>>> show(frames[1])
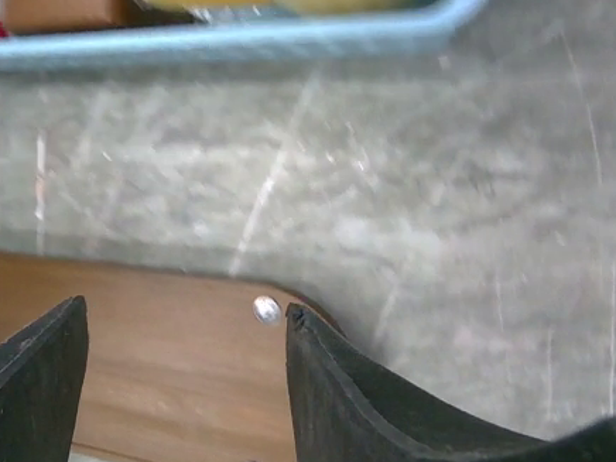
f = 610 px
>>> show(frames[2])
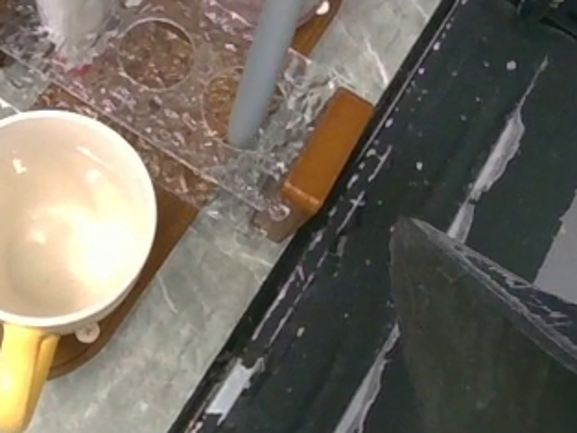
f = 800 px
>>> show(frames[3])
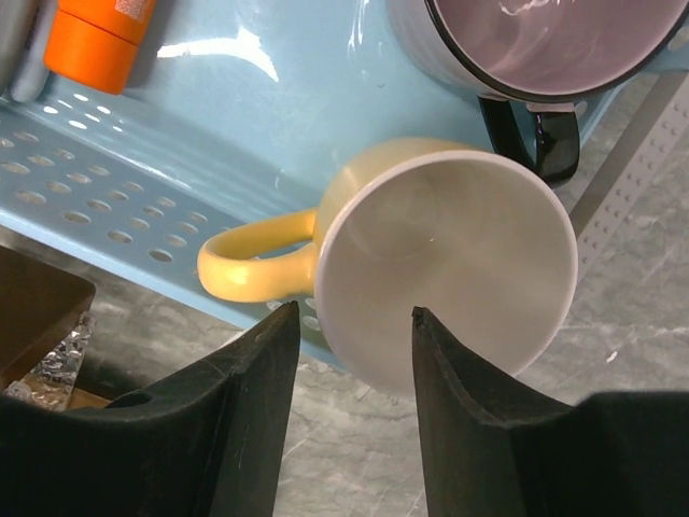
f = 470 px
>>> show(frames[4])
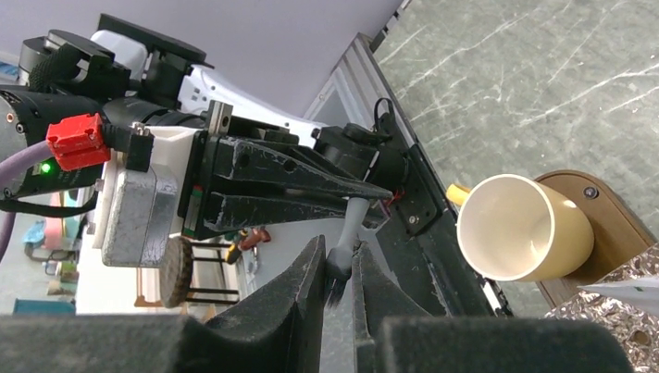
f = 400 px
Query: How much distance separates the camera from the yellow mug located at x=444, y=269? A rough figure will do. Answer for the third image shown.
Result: roughly 20 cm
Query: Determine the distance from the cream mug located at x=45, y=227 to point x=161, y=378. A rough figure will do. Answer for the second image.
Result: roughly 10 cm
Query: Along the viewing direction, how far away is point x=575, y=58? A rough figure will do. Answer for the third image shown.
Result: roughly 16 cm
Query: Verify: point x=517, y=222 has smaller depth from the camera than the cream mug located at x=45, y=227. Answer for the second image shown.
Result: no
